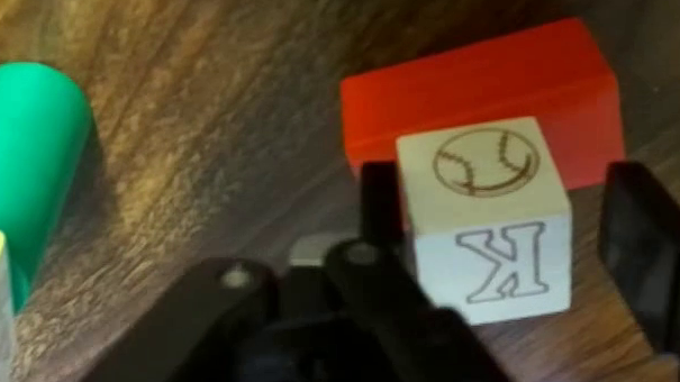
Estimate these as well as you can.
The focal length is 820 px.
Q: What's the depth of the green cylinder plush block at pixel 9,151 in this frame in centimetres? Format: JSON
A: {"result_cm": 17.1}
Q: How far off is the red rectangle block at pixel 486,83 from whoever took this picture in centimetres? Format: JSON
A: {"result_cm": 18.1}
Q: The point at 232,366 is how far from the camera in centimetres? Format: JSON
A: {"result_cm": 10.8}
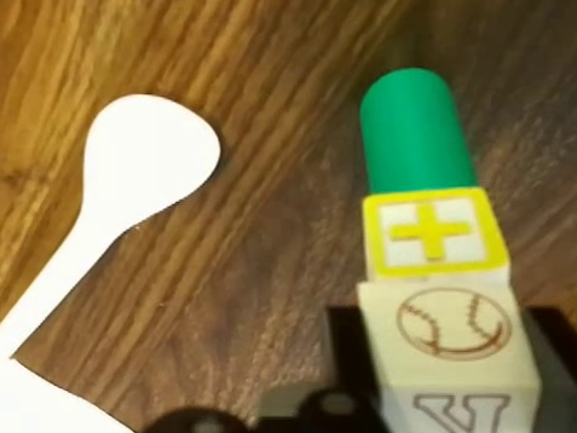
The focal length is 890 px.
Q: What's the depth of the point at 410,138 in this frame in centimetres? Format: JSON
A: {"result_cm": 23.8}
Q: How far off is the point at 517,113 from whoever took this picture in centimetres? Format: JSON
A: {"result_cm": 27.3}
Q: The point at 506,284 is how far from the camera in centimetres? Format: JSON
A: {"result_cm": 18.4}
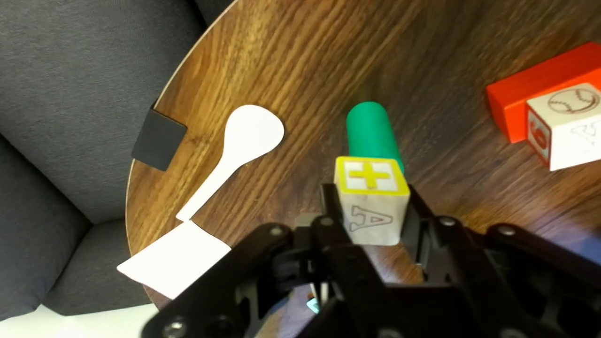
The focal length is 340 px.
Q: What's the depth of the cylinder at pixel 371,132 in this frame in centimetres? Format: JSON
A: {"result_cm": 20.0}
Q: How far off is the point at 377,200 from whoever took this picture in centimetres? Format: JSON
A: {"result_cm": 14.6}
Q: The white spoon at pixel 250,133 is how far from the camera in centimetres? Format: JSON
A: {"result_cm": 23.7}
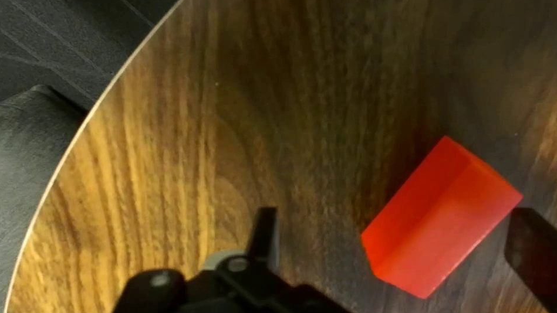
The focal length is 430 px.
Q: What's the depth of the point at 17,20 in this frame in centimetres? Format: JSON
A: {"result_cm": 113.9}
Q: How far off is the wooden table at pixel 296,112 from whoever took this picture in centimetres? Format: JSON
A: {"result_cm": 17.0}
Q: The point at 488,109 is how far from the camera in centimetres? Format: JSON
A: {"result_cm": 17.3}
